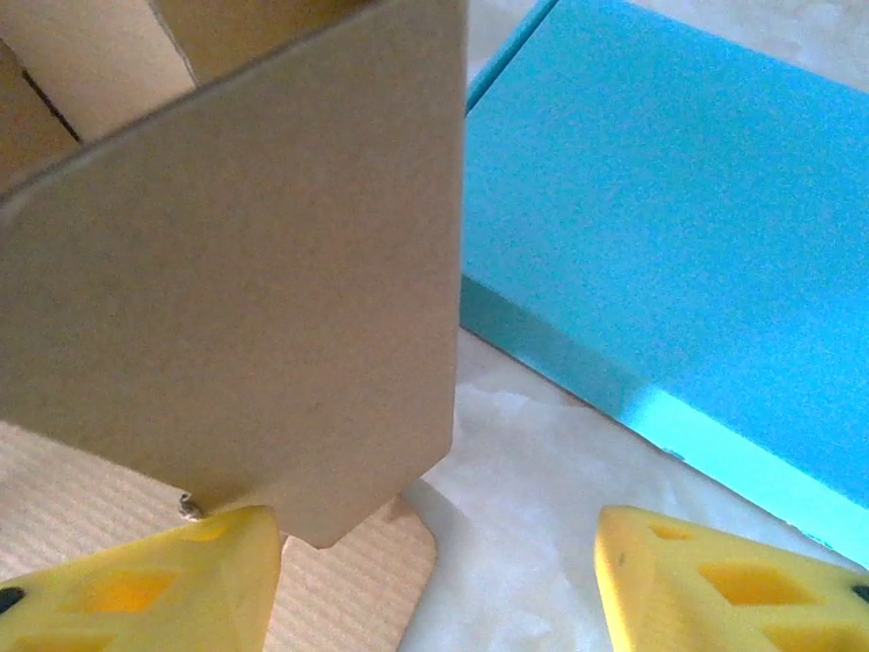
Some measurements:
To drop the teal box located at (x=668, y=179) out of the shot soonest, which way should the camera pan, left or right?

left

In a left-to-right scan of the image, is the brown cardboard located at (x=231, y=279) met before or after the midpoint?

before

